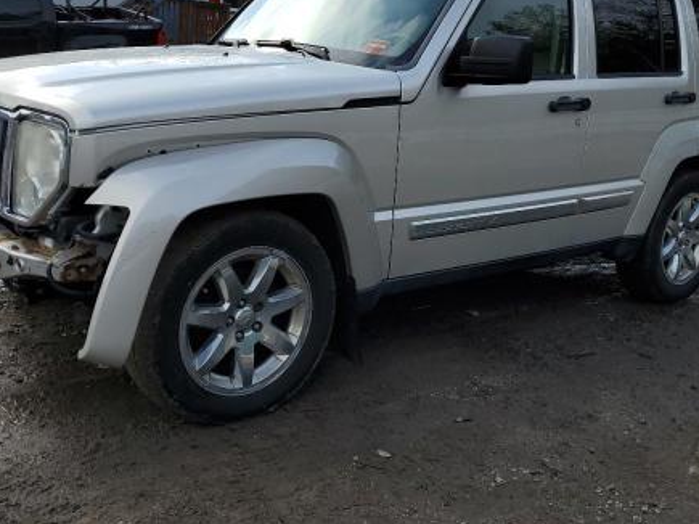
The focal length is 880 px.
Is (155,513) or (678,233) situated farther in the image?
(678,233)

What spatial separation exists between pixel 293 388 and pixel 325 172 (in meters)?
0.92

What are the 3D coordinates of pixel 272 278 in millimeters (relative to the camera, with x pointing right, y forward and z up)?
(-307, 3514, -66)

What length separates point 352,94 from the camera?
3.58m

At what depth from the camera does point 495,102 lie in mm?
4091

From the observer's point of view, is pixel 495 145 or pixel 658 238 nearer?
pixel 495 145

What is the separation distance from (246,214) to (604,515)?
1.70 m

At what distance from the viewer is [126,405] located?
3656mm

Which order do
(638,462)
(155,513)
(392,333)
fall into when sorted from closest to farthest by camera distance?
(155,513)
(638,462)
(392,333)

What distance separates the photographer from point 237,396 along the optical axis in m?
3.52

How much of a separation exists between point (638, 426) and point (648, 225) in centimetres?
169

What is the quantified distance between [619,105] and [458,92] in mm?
1243

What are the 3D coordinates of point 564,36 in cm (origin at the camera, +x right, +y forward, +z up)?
(111, 450, 117)

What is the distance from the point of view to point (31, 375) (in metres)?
3.87

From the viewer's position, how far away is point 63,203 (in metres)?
3.16

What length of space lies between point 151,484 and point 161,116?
4.25 feet

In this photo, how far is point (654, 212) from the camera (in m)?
5.18

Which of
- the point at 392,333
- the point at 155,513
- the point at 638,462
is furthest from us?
the point at 392,333

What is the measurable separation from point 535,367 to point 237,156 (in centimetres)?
199

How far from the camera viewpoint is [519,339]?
477 cm

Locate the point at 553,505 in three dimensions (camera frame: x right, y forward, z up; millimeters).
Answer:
(728, 3180, -866)

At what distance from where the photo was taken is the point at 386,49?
12.9 feet

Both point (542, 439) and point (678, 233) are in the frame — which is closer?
point (542, 439)
